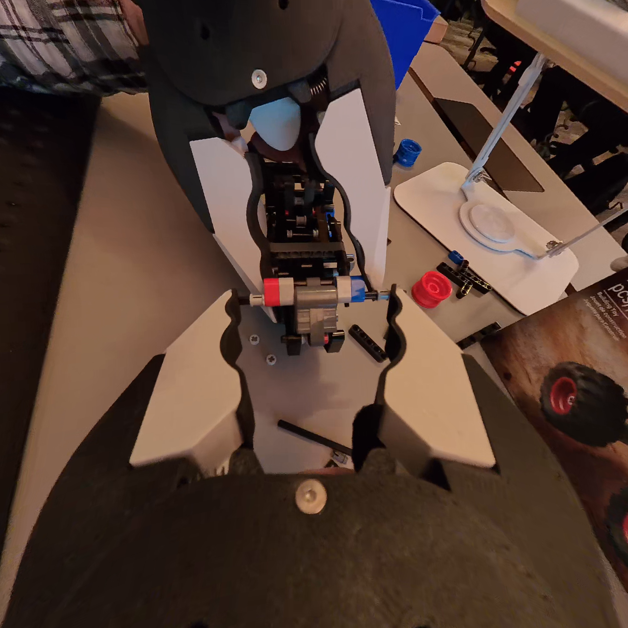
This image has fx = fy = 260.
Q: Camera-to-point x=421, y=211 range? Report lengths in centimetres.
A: Around 32.4 cm.
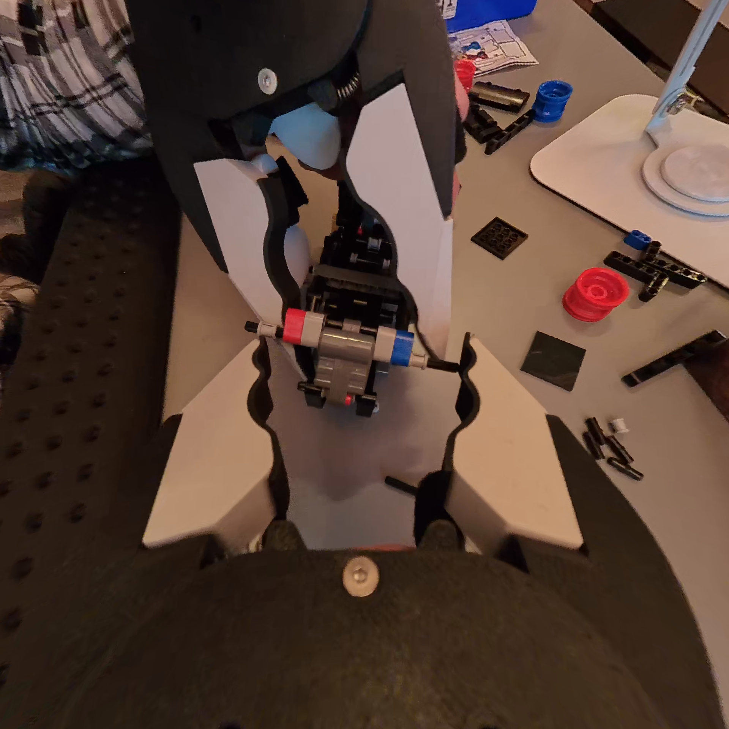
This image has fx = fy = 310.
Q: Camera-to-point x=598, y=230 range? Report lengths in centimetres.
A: Around 24.4 cm.
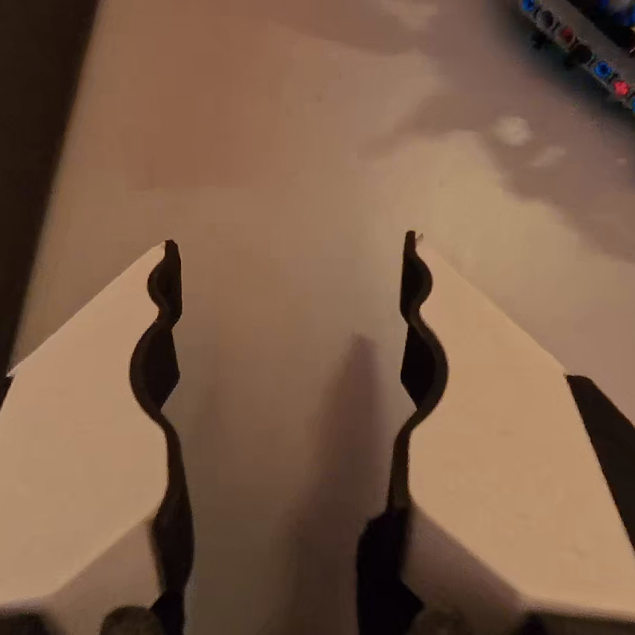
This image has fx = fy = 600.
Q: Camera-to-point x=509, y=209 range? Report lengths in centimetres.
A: Around 19.1 cm.
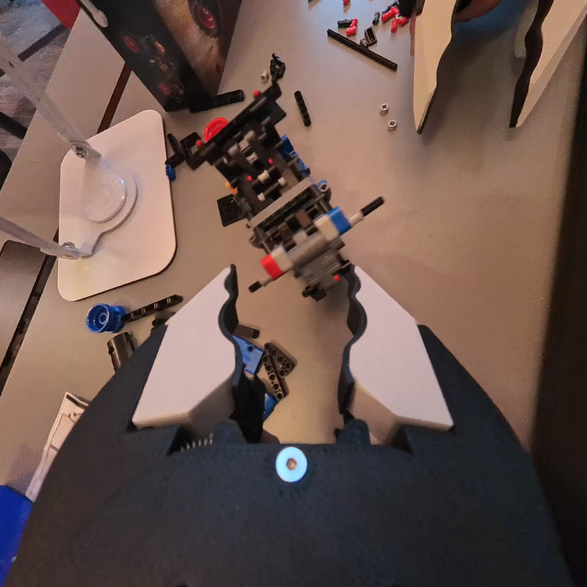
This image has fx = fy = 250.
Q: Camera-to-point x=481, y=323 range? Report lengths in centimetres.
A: Around 18.2 cm.
